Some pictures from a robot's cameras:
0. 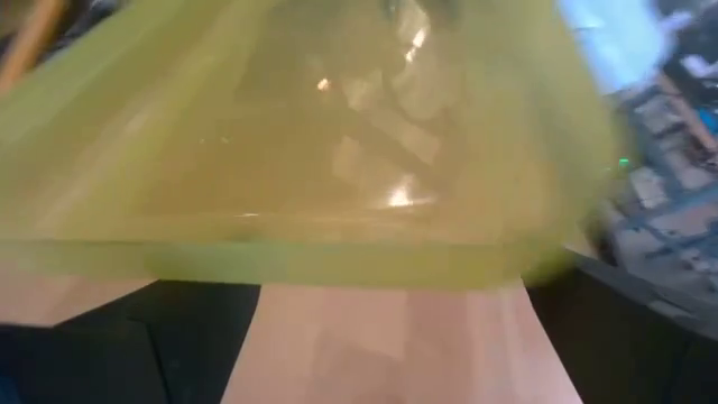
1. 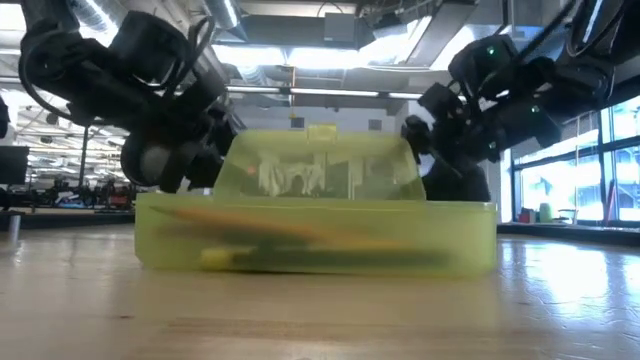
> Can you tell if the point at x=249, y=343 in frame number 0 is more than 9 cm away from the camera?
yes
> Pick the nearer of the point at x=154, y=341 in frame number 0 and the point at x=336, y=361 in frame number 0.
point at x=154, y=341 in frame number 0
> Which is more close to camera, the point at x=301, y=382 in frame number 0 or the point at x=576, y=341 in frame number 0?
point at x=576, y=341 in frame number 0
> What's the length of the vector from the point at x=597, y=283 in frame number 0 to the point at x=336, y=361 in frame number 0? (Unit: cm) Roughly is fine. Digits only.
11
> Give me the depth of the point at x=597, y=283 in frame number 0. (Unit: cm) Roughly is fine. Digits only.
8
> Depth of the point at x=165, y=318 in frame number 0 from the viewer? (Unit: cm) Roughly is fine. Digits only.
6
